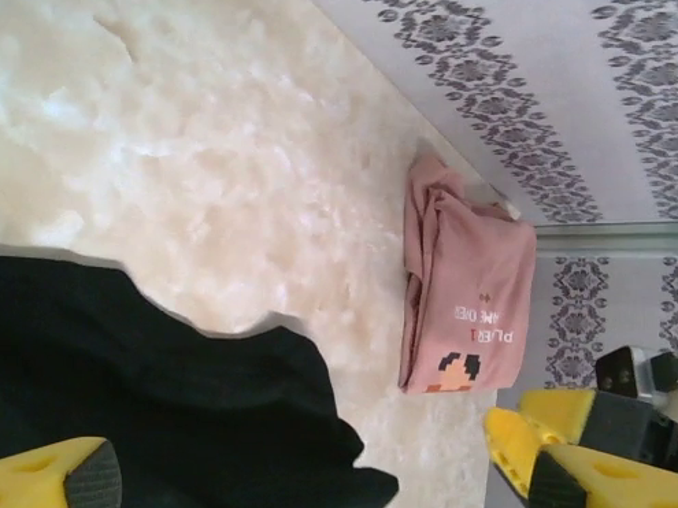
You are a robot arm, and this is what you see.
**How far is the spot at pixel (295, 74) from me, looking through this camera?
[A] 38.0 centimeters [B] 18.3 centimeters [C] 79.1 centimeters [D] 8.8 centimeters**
A

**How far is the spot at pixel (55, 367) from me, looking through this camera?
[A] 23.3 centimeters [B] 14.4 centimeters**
A

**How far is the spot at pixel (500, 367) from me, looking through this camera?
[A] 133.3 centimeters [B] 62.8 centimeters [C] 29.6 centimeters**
B

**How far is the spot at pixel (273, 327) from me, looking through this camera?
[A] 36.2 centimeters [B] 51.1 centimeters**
A

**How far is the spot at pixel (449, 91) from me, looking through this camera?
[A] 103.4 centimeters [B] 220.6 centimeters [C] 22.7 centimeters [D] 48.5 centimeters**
D

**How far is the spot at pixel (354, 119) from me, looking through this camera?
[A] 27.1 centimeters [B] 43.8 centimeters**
B

